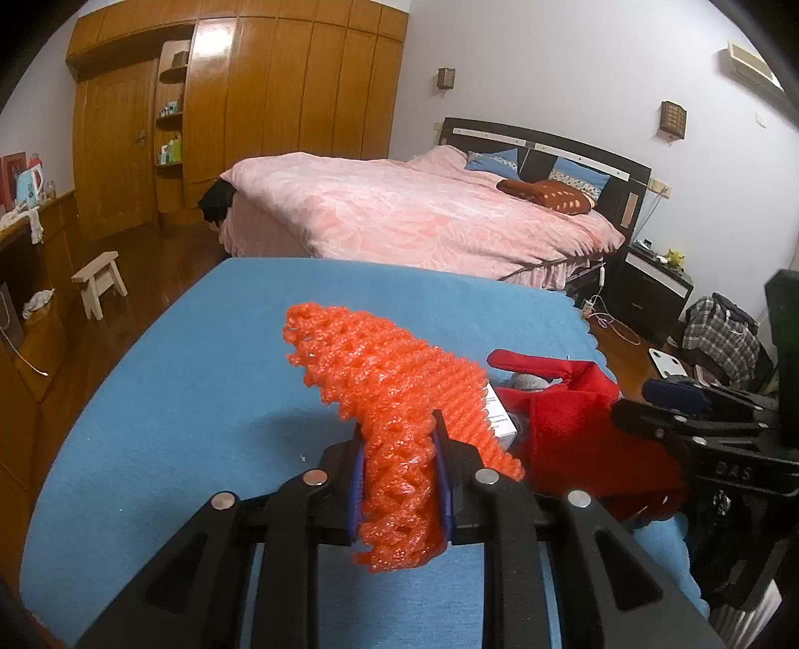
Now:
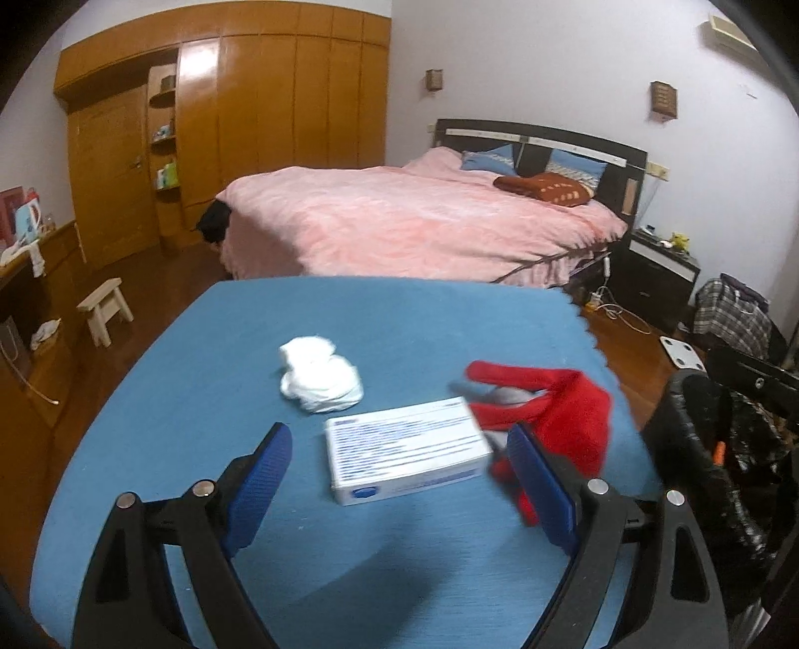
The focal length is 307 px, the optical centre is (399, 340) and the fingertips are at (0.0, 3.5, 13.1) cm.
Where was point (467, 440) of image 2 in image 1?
[493, 419]
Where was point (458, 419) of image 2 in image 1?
[484, 400]
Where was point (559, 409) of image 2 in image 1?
[574, 397]
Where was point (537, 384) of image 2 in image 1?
[554, 372]
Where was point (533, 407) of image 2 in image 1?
[552, 393]
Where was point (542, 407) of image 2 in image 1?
[559, 394]
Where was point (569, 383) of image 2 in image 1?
[584, 373]
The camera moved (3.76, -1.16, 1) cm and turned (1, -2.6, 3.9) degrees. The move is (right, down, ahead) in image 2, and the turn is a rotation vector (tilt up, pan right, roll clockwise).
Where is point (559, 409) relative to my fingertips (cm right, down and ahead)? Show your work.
In image 1: (574, 397)
Lens distortion: too large to triangulate
Depth by eye ≈ 18.3 cm
Right of the camera ≈ 10.7 cm
Down from the camera ≈ 4.6 cm
Offset = (right, down, depth) - fingertips = (10.7, 4.6, 18.3) - (0.0, 3.5, 13.1) = (10.7, 1.1, 5.2) cm
Between the fingers? no
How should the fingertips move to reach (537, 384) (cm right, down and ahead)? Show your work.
In image 1: (554, 372)
Lens distortion: too large to triangulate
Depth by eye ≈ 21.7 cm
Right of the camera ≈ 10.5 cm
Down from the camera ≈ 3.3 cm
Offset = (right, down, depth) - fingertips = (10.5, 3.3, 21.7) - (0.0, 3.5, 13.1) = (10.5, -0.2, 8.6) cm
Between the fingers? no
